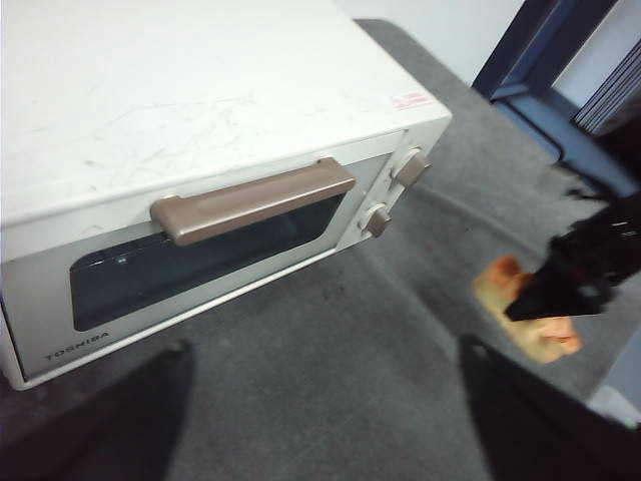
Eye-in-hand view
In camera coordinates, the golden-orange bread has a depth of 437 mm.
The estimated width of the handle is 25 mm.
